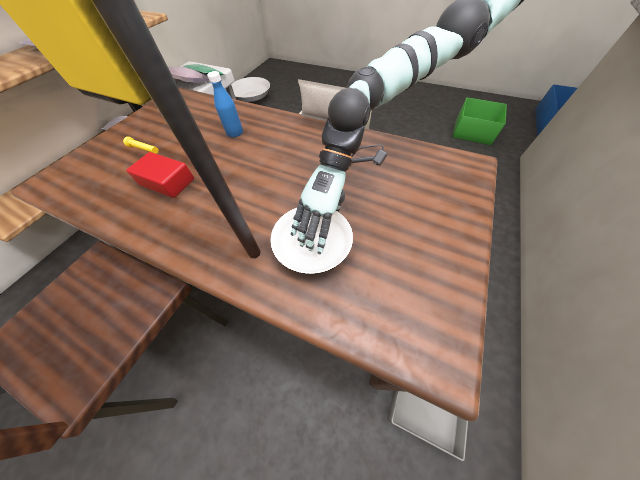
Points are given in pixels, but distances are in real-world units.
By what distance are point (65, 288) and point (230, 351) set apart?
2.121ft

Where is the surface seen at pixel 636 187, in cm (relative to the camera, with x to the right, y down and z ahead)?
(109.3, -18.1, 79.3)

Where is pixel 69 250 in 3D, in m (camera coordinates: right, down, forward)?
(-1.555, 0.065, 1.426)

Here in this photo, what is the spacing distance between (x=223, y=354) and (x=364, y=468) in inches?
28.74

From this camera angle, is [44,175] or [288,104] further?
[288,104]

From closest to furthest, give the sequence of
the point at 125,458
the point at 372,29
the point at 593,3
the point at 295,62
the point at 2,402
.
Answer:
the point at 125,458 → the point at 2,402 → the point at 593,3 → the point at 372,29 → the point at 295,62

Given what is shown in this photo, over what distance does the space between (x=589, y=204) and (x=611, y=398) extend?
738mm

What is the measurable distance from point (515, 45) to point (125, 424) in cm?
359.5

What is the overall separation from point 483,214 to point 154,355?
1.436 m

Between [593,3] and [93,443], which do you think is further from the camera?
[593,3]

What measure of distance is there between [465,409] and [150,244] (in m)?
0.725

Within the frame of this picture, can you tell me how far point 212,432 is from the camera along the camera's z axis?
928mm

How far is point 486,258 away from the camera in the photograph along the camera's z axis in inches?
20.14

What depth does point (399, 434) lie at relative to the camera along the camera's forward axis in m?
0.905

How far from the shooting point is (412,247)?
0.532m

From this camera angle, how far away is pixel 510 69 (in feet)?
6.813

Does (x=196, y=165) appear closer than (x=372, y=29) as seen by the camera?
Yes

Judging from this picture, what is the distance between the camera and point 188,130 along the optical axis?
269mm

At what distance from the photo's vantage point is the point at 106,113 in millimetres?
1435

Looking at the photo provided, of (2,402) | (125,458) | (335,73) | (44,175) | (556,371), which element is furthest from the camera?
(335,73)

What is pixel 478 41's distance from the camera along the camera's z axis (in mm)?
468

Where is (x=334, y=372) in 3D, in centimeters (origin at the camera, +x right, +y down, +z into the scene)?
(6.5, 59.2, 102.6)

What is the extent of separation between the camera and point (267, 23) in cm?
260.4
